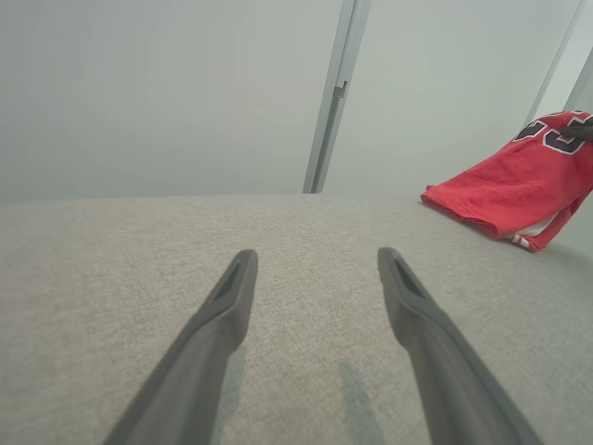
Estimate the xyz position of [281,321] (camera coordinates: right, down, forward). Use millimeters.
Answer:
(-7, 46, 139)

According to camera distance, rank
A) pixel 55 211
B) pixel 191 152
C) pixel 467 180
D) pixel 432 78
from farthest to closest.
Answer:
pixel 432 78, pixel 191 152, pixel 467 180, pixel 55 211

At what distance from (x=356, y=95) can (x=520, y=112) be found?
815mm

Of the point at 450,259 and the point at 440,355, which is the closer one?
the point at 440,355

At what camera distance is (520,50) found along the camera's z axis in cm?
90.5

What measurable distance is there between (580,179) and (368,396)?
0.357m

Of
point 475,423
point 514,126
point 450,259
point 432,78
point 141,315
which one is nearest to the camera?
point 475,423

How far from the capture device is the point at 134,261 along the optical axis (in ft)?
0.538

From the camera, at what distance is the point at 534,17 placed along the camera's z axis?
86.6 centimetres

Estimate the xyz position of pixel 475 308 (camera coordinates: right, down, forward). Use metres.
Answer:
(0.113, 0.054, 0.179)

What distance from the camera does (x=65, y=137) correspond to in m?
0.448

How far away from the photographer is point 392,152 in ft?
2.717

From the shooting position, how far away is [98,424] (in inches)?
3.45

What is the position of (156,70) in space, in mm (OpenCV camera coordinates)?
(-206, -224, 471)

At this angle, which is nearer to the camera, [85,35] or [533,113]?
[85,35]

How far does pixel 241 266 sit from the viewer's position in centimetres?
9.3

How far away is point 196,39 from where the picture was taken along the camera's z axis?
1.576 feet

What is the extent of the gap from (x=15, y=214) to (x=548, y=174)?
0.469 m

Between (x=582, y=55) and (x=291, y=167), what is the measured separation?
3.739 feet

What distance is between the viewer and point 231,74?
0.529 m

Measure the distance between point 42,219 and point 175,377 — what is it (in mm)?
194

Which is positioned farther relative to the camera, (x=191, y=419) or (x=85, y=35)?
(x=85, y=35)
